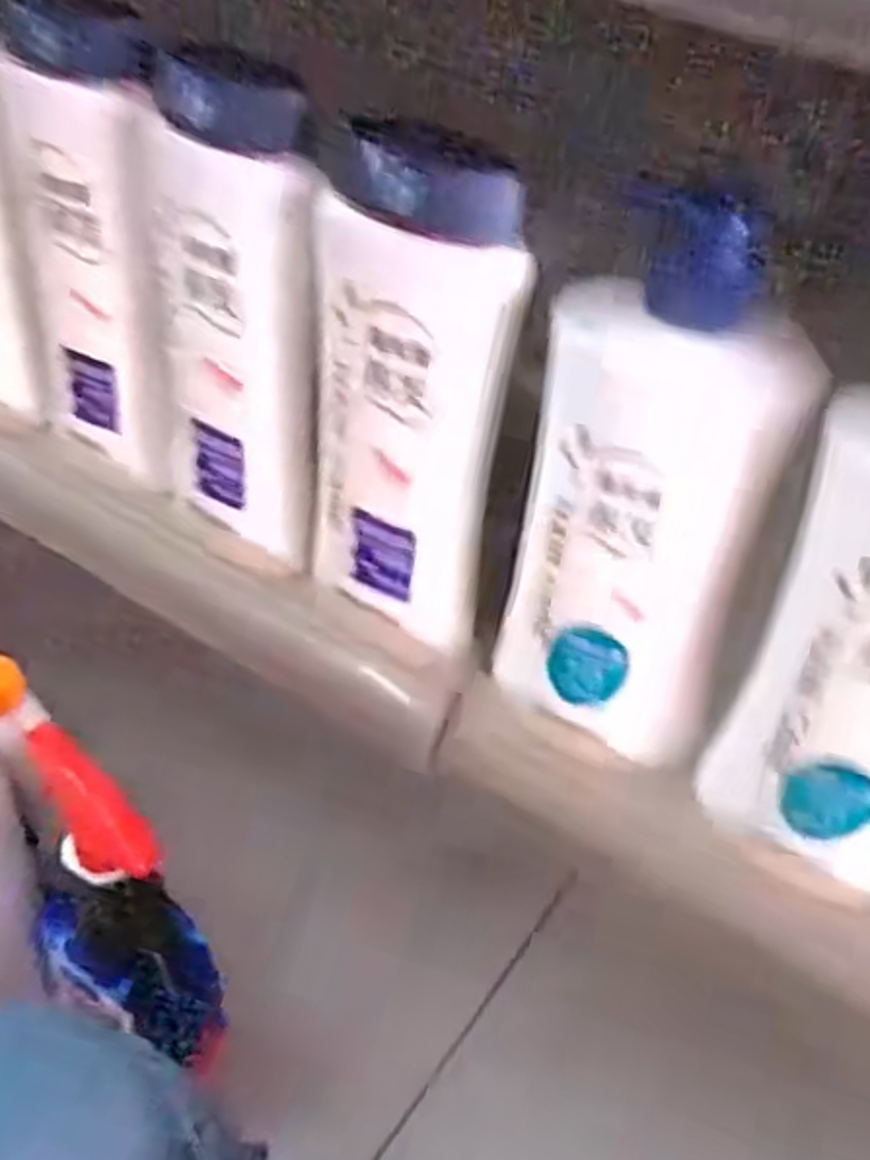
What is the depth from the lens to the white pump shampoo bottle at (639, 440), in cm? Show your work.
Opposite edges: (738, 193), (547, 716)
Physical span across the line of sight ~ 19.1 cm
Span in the image = sqrt((738 - 547)**2 + (716 - 193)**2) = 557 px
Focal length ~ 1110 px
Depth = focal length * physical span / span in the image = 1110 * 19.1 / 557 = 38.1 cm
